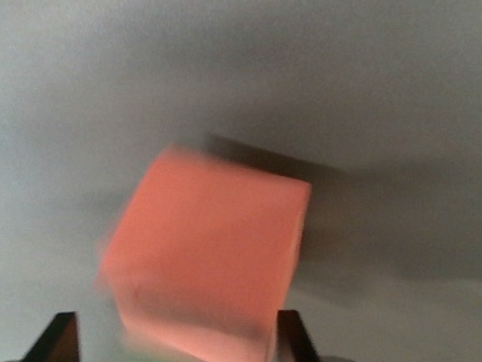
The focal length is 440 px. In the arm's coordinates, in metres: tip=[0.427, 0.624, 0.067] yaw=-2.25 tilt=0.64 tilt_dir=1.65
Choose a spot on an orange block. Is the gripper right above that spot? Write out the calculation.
Orange block: at (210, 264)
Spot straight below the gripper: (178, 327)
Error right in the image ≈ 0.012 m
Error up in the image ≈ 0.034 m
Image right, in the arm's axes = (cos(yaw), sin(yaw)) = (cos(-2.25), sin(-2.25)) = (-0.628, -0.778)
Image up, in the arm's axes = (-sin(yaw), cos(yaw)) = (0.778, -0.628)
Move = error right × image right + error up × image up = 0.012 × (-0.628, -0.778) + 0.034 × (0.778, -0.628) = (0.019, -0.031) m
New position = tip + move = (0.427, 0.624) + (0.019, -0.031) = (0.446, 0.593) m
Distance to move = √(0.019² + (-0.031)²) = 0.036 m
Lined up (within 0.02 m)? 0.036 ≥ 0.02, so no
